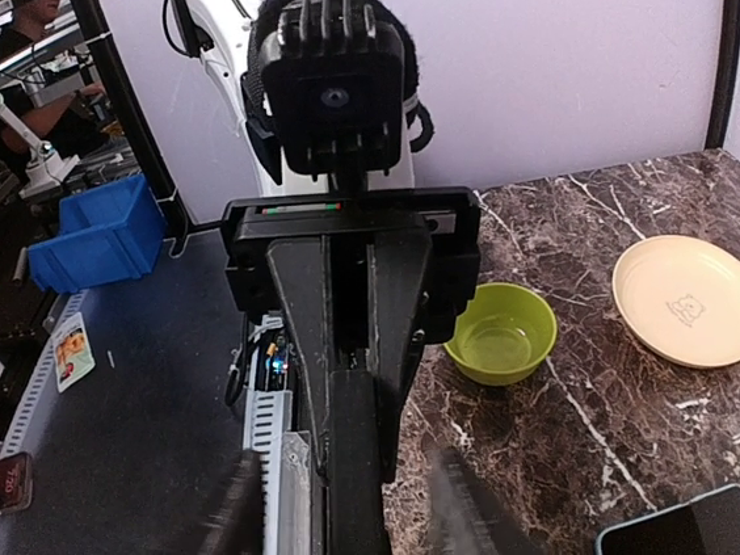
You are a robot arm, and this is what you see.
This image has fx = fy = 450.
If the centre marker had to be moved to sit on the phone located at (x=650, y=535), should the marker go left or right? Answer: Right.
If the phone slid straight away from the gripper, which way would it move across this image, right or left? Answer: Right.
